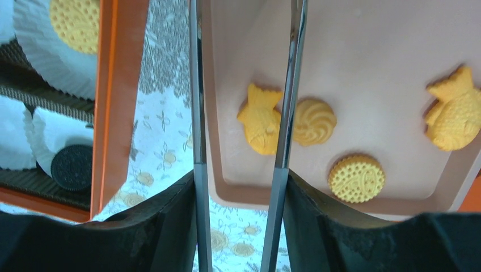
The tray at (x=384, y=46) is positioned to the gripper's right.
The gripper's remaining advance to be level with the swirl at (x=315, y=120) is 0.055 m.
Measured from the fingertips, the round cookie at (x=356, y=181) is 0.125 m away.
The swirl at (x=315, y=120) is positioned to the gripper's right.
